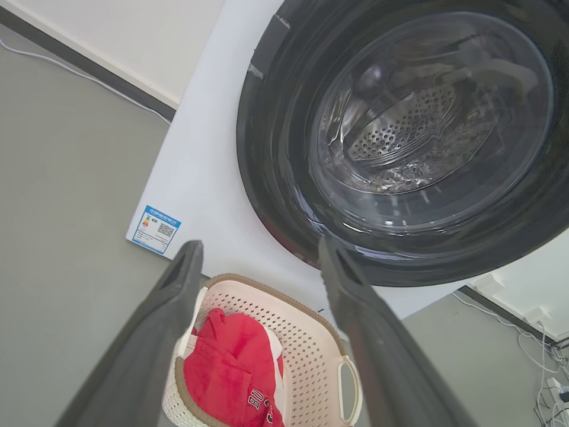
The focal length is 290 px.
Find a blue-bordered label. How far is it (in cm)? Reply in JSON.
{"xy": [159, 226], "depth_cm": 56.5}
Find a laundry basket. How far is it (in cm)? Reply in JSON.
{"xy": [314, 354], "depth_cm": 55.7}
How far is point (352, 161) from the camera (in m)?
0.438
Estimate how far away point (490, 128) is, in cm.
37.3
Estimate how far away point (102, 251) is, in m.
0.584
